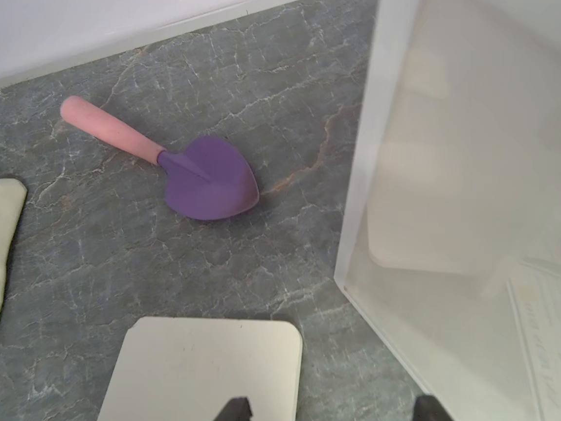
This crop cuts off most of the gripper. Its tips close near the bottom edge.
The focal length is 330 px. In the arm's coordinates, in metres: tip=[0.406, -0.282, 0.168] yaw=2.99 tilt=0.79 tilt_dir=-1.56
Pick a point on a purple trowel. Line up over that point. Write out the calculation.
Purple trowel: at (210, 178)
Where the gripper would land: (357, 371)
Offset right in the picture: about -0.125 m
Offset up in the picture: about 0.149 m
Picture right, in the arm's axes = (cos(yaw), sin(yaw)) = (cos(2.99), sin(2.99)) = (-0.989, 0.151)
Picture up, in the arm's axes = (-sin(yaw), cos(yaw)) = (-0.151, -0.989)
Move = offset right * picture right + offset up * picture up = -0.125 * (-0.989, 0.151) + 0.149 * (-0.151, -0.989) = (0.101, -0.166) m
Target = tip + move = (0.406, -0.282) + (0.101, -0.166) = (0.507, -0.448) m
Distance to move = sqrt(0.101^2 + (-0.166)^2) = 0.194 m
Lined up before moving (within 0.02 m)? 0.194 >= 0.02, so no
